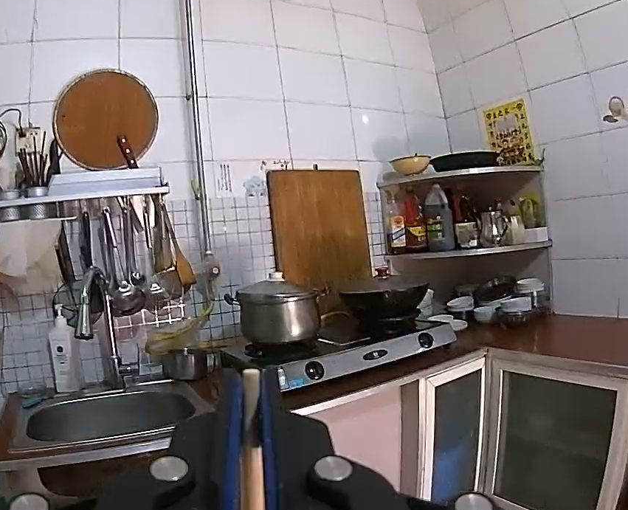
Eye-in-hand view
pixel 483,203 depth beyond pixel 21,337 = 2.3 ft
distance pixel 461,469 to pixel 626,142 = 4.5 ft
camera-to-pixel 416,347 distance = 4.5 ft
depth order pixel 342,57 vs pixel 626,142 - farther = pixel 342,57
